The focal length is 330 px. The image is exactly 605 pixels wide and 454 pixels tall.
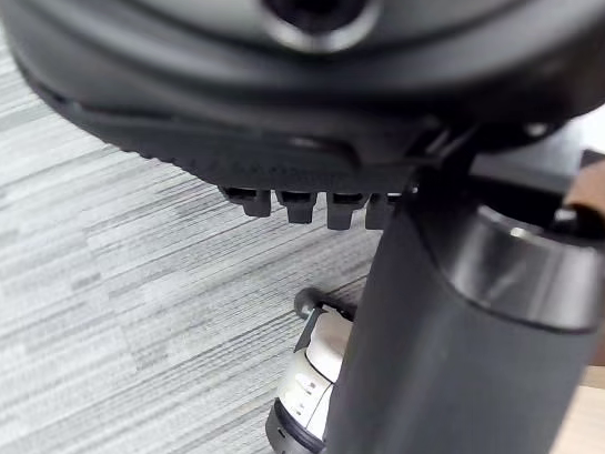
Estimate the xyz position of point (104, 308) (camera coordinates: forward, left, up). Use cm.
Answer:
(55.3, 31.6, -13.1)

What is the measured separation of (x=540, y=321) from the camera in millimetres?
41

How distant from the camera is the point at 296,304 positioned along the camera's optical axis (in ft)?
1.828

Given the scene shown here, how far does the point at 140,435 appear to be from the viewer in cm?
51.5

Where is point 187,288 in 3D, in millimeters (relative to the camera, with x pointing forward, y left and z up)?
(570, 194, -104)

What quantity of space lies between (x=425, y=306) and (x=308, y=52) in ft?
0.128

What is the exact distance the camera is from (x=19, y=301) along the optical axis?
54.1cm

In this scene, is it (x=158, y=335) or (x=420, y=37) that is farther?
(x=158, y=335)

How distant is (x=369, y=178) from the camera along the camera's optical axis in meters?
0.071

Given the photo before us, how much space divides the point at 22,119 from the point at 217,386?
56.0 centimetres

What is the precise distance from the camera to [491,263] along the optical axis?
43 millimetres

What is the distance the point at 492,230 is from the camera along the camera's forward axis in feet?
0.146

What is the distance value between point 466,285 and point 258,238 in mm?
561

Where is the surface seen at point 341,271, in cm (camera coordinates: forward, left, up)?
(58.8, -7.0, -8.0)

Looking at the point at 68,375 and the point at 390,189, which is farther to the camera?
the point at 68,375

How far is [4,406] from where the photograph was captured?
503mm

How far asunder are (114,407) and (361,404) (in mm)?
604

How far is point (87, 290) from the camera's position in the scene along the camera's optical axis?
55.5cm

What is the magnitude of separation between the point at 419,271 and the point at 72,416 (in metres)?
0.655

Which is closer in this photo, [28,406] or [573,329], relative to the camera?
[573,329]

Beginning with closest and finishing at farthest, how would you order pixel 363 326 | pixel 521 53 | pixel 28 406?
1. pixel 521 53
2. pixel 363 326
3. pixel 28 406

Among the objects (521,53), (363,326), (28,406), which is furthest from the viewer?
(28,406)

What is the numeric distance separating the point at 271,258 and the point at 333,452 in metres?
0.522
